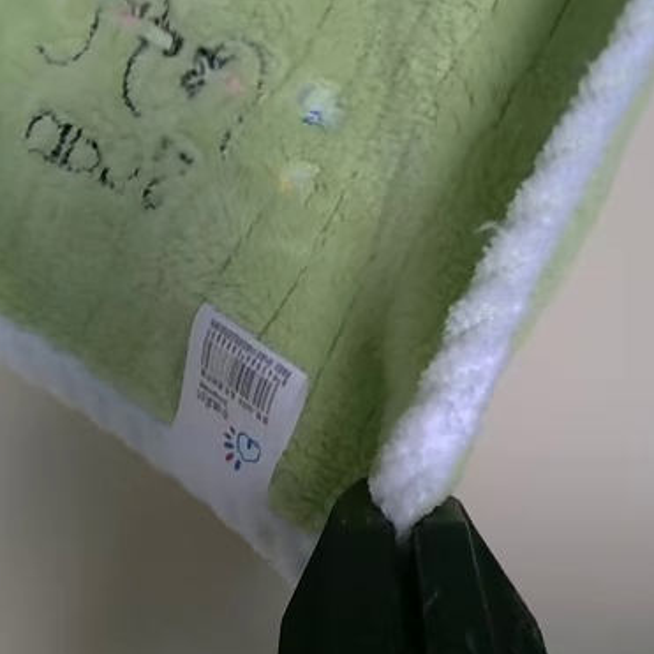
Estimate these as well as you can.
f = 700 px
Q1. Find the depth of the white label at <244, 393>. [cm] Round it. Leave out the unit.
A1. 15

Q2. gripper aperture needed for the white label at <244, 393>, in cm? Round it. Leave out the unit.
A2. 3

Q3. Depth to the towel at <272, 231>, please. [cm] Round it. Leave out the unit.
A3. 15

